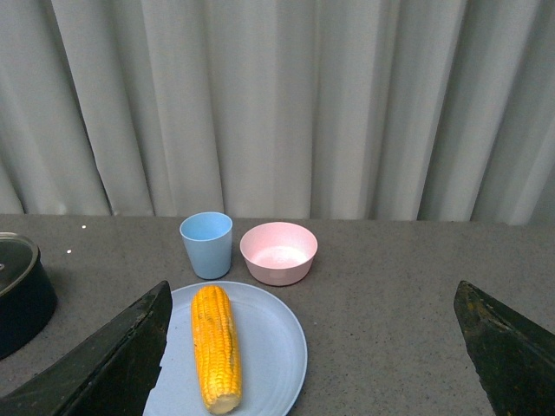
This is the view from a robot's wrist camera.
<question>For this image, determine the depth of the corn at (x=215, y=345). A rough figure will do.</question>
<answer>0.37 meters</answer>
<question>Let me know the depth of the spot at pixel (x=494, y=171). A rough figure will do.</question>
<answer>0.65 meters</answer>
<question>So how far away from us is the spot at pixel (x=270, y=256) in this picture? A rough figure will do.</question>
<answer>0.58 meters</answer>
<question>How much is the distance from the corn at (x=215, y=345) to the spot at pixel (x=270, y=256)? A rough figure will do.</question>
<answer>0.22 meters</answer>
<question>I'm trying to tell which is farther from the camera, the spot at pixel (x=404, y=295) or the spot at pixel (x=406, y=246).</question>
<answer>The spot at pixel (x=406, y=246)</answer>
